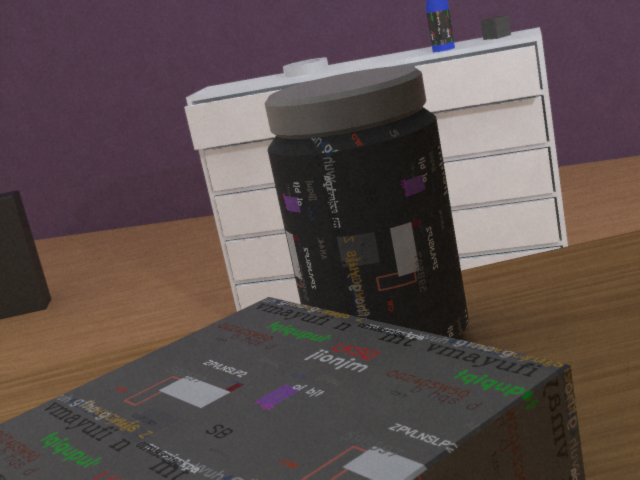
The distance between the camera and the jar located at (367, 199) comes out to 330 mm.
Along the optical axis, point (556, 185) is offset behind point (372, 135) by 1712 mm.
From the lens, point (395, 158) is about 329 mm away.
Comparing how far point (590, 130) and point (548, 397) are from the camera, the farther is point (590, 130).
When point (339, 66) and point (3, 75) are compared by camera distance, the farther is point (3, 75).
